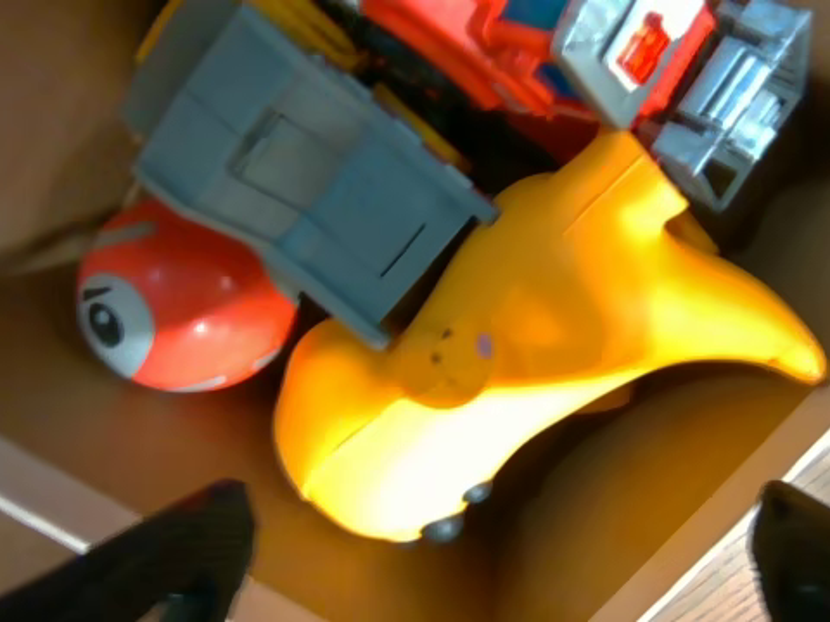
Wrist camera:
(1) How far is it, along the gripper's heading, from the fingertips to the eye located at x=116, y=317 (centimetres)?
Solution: Around 5.2 centimetres
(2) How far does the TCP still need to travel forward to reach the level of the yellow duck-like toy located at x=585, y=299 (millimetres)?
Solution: Around 33 millimetres
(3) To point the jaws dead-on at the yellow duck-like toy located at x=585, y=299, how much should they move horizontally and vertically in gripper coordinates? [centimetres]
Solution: Right: 1.9 centimetres / up: 2.4 centimetres
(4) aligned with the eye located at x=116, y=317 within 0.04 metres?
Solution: No
